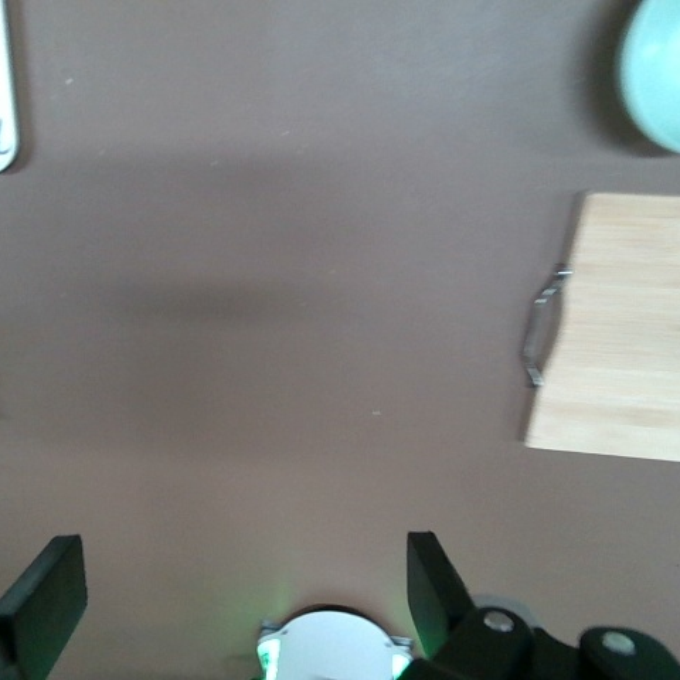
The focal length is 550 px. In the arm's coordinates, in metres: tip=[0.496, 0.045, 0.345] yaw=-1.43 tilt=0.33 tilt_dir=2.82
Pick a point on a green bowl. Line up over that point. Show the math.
Green bowl: at (675, 67)
Where the gripper would land: (326, 253)
Error right in the image ≈ 0.244 m
Error up in the image ≈ 0.143 m
Image right, in the arm's axes = (cos(yaw), sin(yaw)) = (cos(-1.43), sin(-1.43)) = (0.140, -0.990)
Image up, in the arm's axes = (-sin(yaw), cos(yaw)) = (0.990, 0.140)
Move = error right * image right + error up * image up = 0.244 * (0.140, -0.990) + 0.143 * (0.990, 0.140) = (0.176, -0.222) m
Target = tip + move = (0.496, 0.045) + (0.176, -0.222) = (0.672, -0.177) m
Length of the move = sqrt(0.176^2 + (-0.222)^2) = 0.283 m
Lined up already (within 0.02 m)? 0.283 >= 0.02, so no
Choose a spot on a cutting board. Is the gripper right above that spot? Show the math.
Cutting board: at (638, 371)
Where the gripper would land: (326, 253)
Error right in the image ≈ 0.275 m
Error up in the image ≈ -0.097 m
Image right, in the arm's axes = (cos(yaw), sin(yaw)) = (cos(-1.43), sin(-1.43)) = (0.140, -0.990)
Image up, in the arm's axes = (-sin(yaw), cos(yaw)) = (0.990, 0.140)
Move = error right * image right + error up * image up = 0.275 * (0.140, -0.990) + (-0.097) * (0.990, 0.140) = (-0.058, -0.286) m
Target = tip + move = (0.496, 0.045) + (-0.058, -0.286) = (0.438, -0.241) m
Length of the move = sqrt((-0.058)^2 + (-0.286)^2) = 0.292 m
Lined up (within 0.02 m)? 0.292 >= 0.02, so no
